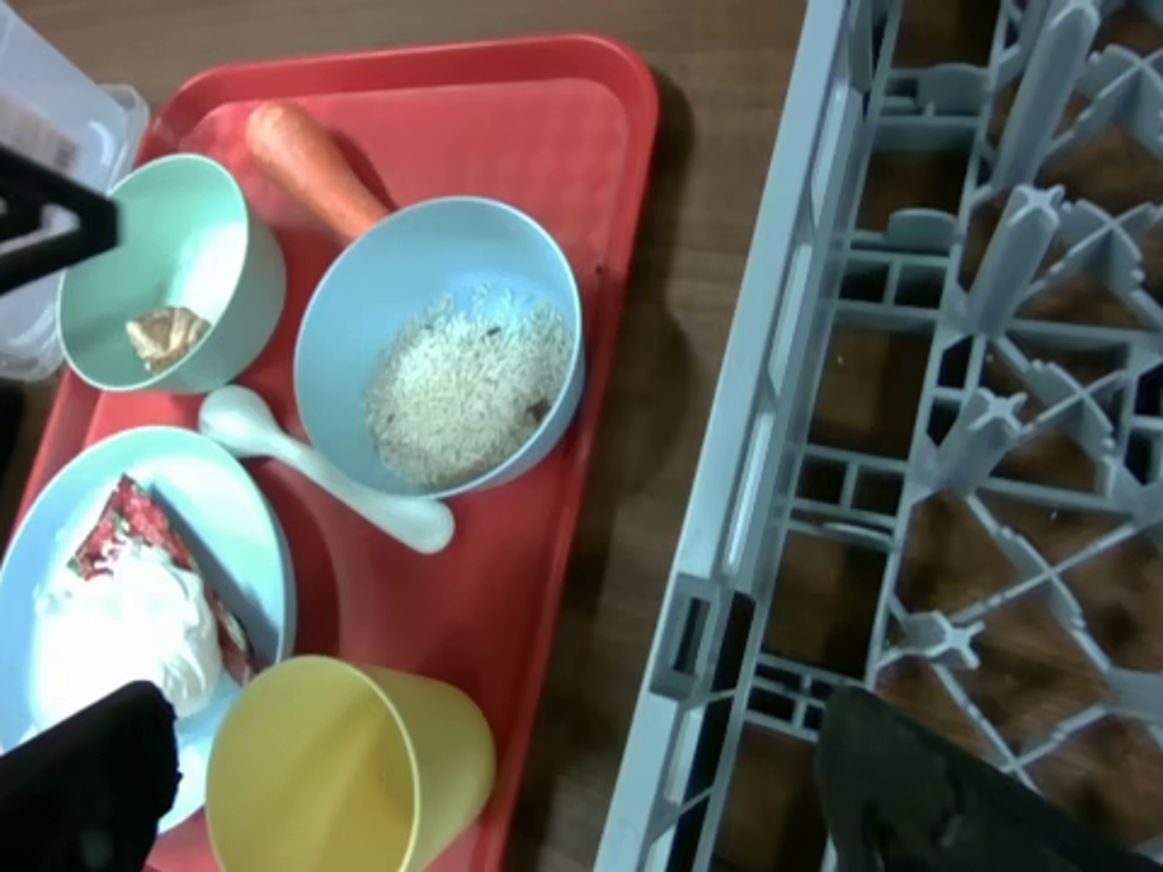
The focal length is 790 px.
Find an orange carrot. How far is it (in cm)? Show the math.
Position in the image: (299, 158)
Opposite edges: (290, 192), (335, 148)
Apparent span = sqrt((335 - 290)^2 + (192 - 148)^2) = 63 px
True span: about 3.0 cm
Distance = focal length * true span / apparent span = 790 * 3.0 / 63 = 37.6 cm
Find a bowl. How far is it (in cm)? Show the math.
Position in the image: (197, 255)
Opposite edges: (120, 391), (237, 182)
Apparent span = sqrt((237 - 120)^2 + (391 - 182)^2) = 240 px
True span: about 11.5 cm
Distance = focal length * true span / apparent span = 790 * 11.5 / 240 = 37.9 cm
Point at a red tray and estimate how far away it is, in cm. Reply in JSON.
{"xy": [514, 119], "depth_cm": 36.1}
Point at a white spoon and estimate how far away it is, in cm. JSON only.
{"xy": [241, 425], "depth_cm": 36.7}
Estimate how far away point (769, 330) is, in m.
0.195
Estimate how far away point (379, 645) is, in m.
0.324
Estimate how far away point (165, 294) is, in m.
0.421
